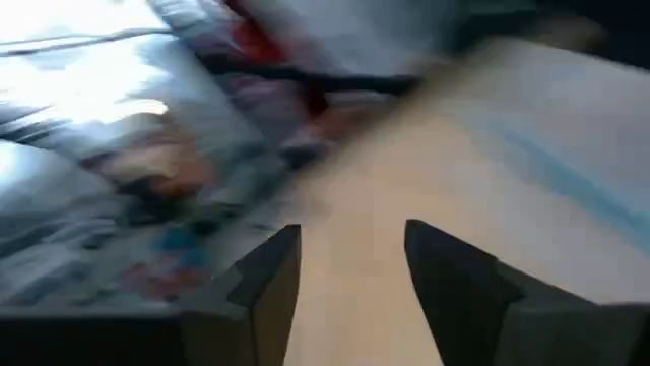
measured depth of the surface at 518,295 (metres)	0.061
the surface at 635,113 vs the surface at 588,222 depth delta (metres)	0.047
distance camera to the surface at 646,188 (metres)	0.229
